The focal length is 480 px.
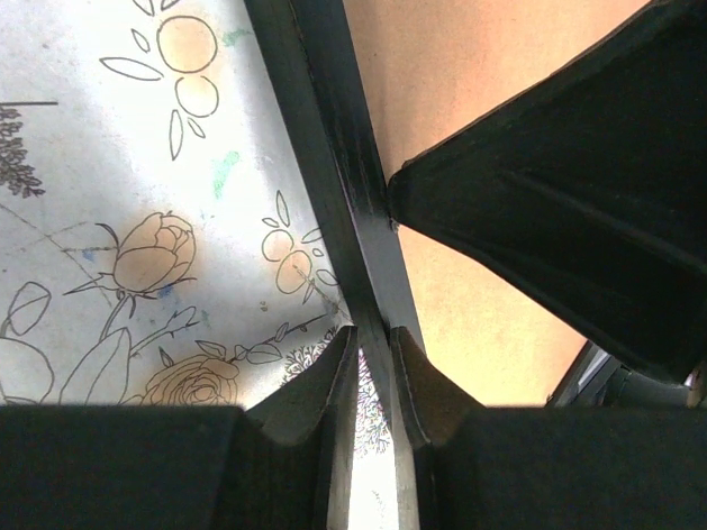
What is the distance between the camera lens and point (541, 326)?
24.6cm

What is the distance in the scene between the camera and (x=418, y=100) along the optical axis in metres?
0.143

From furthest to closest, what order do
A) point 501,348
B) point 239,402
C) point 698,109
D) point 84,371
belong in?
point 501,348
point 239,402
point 84,371
point 698,109

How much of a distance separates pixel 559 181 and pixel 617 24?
0.177 m

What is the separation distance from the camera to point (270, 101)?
11.7 centimetres

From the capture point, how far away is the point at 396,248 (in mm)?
147

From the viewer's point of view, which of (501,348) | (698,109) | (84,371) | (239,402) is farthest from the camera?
(501,348)

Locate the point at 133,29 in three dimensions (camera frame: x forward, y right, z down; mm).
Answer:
(93, -41, -44)

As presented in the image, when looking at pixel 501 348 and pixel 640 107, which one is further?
pixel 501 348

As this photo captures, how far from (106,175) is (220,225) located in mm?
27

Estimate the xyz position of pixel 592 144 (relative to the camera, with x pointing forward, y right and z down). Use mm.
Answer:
(90, 46, -23)

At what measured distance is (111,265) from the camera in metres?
0.101

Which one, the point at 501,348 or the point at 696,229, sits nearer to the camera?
the point at 696,229

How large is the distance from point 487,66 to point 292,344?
11.1 cm

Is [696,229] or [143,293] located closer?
[696,229]

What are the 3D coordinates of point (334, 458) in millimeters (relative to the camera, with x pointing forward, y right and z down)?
(74, -3, 30)

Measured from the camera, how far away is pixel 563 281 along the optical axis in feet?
0.343

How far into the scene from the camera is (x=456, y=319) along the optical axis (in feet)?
0.620

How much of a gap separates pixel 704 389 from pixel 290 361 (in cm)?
10.1

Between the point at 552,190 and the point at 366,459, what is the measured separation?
129 mm

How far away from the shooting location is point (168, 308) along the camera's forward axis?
11.2 cm

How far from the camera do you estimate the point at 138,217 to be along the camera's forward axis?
10.2 cm

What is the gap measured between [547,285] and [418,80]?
7.3 centimetres
